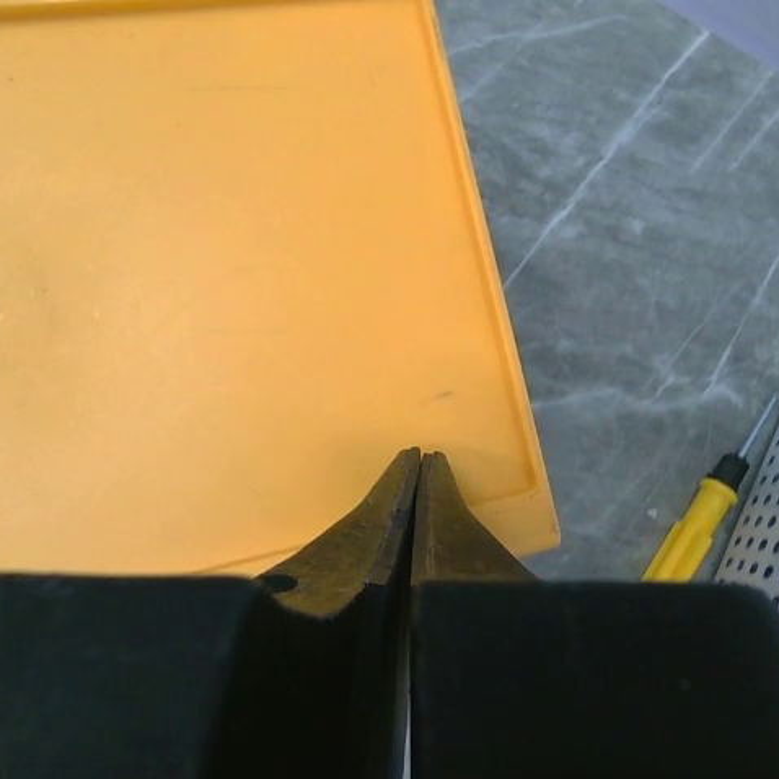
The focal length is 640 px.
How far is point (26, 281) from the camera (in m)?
0.15
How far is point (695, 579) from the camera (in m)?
0.31
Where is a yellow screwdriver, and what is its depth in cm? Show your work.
Position in the image: (685, 546)
Endpoints: (701, 481), (734, 501)
Size in pixels = √((734 - 701)² + (501 - 481)²) = 39 px
Real size ≈ 1.8 cm
Depth = focal length × real size / size in pixels = 640 × 1.8 / 39 = 29.5 cm
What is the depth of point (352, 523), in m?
0.10
